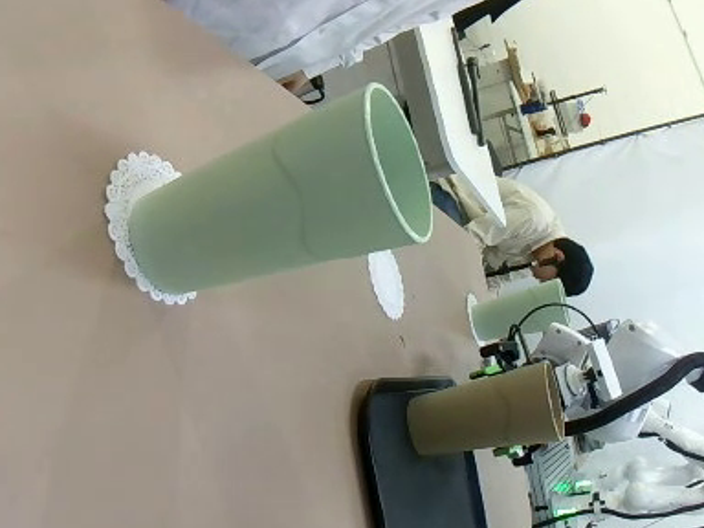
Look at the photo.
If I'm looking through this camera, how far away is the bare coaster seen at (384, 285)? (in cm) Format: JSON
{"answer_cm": 75.1}
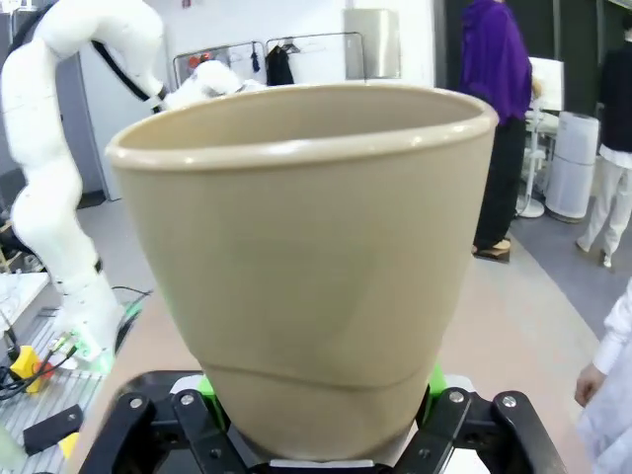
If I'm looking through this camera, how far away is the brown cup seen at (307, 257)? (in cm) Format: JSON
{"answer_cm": 5.3}
